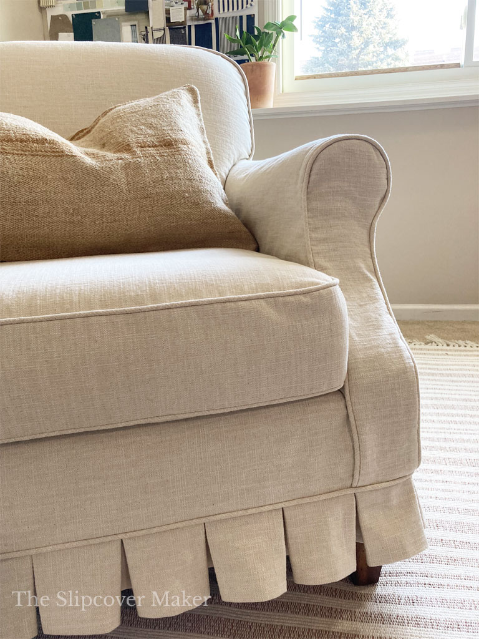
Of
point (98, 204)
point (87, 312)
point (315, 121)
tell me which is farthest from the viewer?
point (315, 121)

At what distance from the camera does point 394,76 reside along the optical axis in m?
1.99

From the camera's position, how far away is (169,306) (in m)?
0.58

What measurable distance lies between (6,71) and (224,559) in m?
1.07

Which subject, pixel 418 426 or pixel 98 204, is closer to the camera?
pixel 418 426

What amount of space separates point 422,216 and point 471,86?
1.68 feet

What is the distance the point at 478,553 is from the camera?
79 centimetres

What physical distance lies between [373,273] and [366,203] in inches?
4.2

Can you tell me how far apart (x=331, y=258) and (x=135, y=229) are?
34 cm

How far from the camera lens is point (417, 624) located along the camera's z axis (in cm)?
67

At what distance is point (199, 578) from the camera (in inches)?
25.5

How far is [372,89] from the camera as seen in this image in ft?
6.56

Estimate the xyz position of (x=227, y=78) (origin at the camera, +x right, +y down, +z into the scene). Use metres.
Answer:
(-0.03, -0.59, 1.23)

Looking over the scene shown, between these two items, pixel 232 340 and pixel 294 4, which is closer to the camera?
pixel 232 340

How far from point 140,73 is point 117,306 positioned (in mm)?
797

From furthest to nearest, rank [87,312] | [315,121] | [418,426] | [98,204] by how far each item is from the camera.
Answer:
[315,121] > [98,204] > [418,426] > [87,312]

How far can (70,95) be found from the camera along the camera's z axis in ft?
3.65

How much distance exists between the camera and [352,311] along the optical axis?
70 cm

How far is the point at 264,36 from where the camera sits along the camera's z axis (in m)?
1.85

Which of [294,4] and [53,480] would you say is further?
[294,4]

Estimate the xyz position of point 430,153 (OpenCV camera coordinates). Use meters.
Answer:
(0.73, -0.63, 1.91)

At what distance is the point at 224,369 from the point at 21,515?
11.5 inches

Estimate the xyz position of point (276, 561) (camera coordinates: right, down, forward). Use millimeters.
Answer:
(48, 316, 652)
